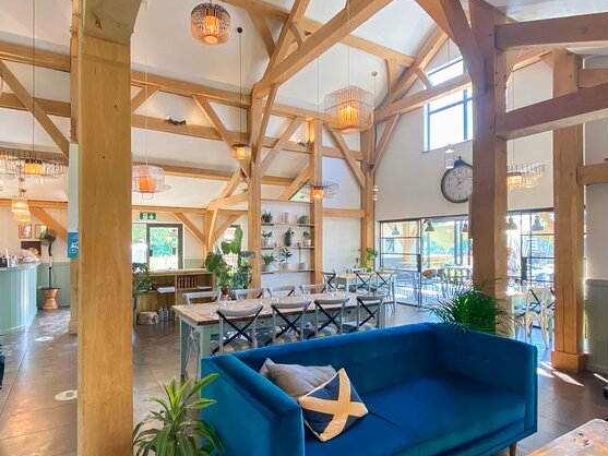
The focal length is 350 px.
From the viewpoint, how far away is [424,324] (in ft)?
10.1

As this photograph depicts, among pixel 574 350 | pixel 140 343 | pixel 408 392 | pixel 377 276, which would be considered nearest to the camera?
pixel 408 392

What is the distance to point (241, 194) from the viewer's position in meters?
7.87

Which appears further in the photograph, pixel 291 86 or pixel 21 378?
pixel 291 86

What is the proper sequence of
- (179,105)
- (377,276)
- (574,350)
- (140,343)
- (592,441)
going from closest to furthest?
1. (592,441)
2. (574,350)
3. (140,343)
4. (179,105)
5. (377,276)

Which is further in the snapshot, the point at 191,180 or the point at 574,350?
the point at 191,180

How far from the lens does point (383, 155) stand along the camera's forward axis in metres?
9.55

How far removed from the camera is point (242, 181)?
28.3ft

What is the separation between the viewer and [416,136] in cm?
879

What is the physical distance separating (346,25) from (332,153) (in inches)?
167

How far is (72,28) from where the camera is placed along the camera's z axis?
15.7 ft

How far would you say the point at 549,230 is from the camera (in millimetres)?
6517

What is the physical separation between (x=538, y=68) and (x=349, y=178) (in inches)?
172

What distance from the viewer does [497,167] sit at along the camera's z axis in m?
3.08

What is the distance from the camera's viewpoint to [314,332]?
159 inches

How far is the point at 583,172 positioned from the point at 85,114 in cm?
501

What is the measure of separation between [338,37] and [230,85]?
2659 mm

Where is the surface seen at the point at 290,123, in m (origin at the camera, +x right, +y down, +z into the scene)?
(-0.34, -2.32, 7.97)

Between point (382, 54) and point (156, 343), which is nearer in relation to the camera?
point (156, 343)

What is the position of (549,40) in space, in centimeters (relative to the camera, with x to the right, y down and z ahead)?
(181, -138, 281)

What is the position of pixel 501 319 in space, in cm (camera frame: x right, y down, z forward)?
(165, 78, 306)

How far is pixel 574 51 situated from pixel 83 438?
571cm

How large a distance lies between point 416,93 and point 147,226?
27.2 ft
